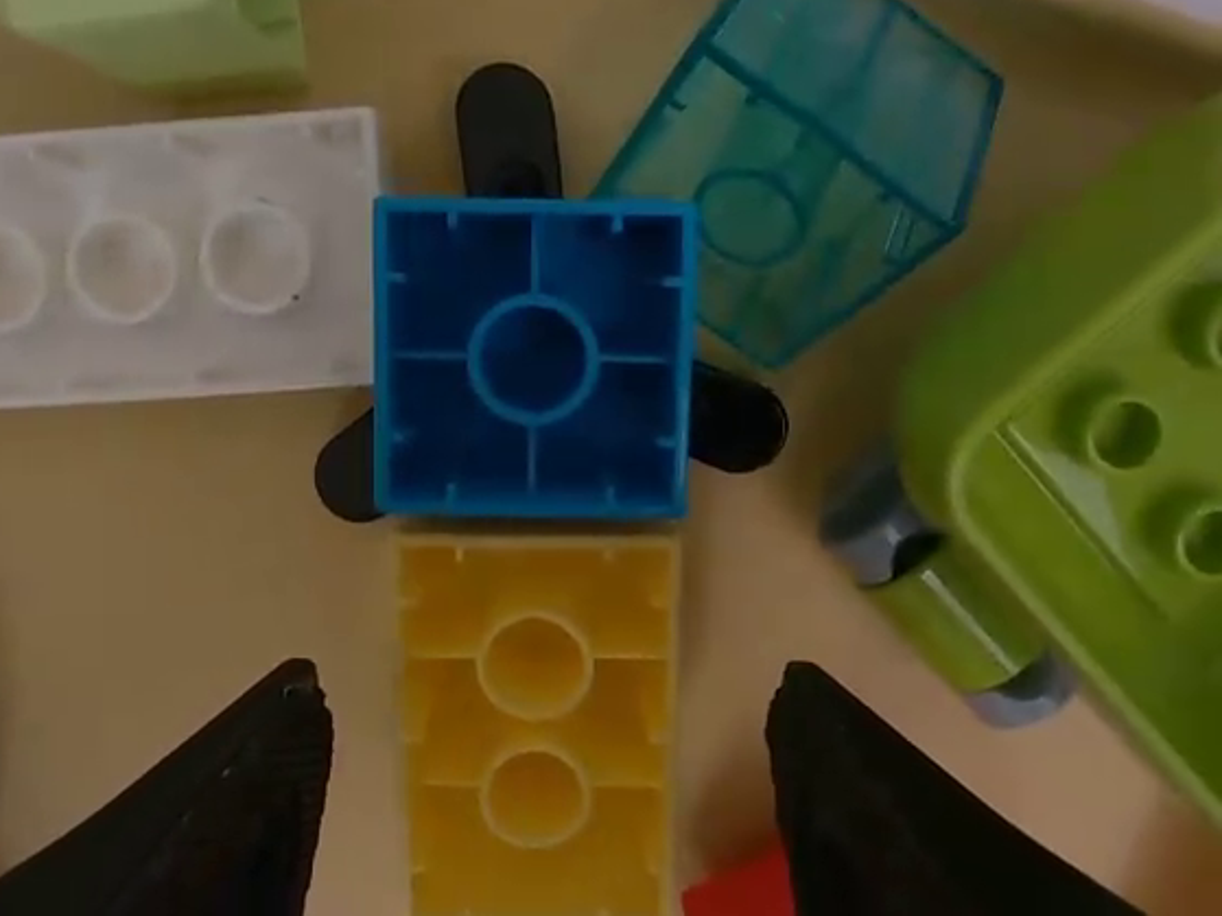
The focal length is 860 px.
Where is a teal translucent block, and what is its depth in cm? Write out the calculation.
Position in the image: (805, 143)
Edges: (676, 65), (926, 260)
Span in the image = √((926 - 676)² + (260 - 65)²) = 317 px
Actual span ≈ 3.2 cm
Distance from the camera = focal length · actual span / span in the image = 860 · 3.2 / 317 = 8.7 cm
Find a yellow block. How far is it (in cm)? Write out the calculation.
Position in the image: (536, 720)
Edges: (403, 723), (670, 723)
Span in the image = 670 - 403 = 267 px
Actual span ≈ 3.0 cm
Distance from the camera = focal length · actual span / span in the image = 860 · 3.0 / 267 = 9.7 cm
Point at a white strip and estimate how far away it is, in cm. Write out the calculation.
Position in the image: (108, 261)
Edges: (89, 133), (109, 401)
Span in the image = √((109 - 89)² + (401 - 133)²) = 269 px
Actual span ≈ 3.2 cm
Distance from the camera = focal length · actual span / span in the image = 860 · 3.2 / 269 = 10.2 cm
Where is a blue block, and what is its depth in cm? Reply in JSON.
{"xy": [532, 357], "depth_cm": 9.0}
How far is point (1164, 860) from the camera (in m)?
0.120
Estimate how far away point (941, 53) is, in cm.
9.4
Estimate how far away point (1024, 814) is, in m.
0.120
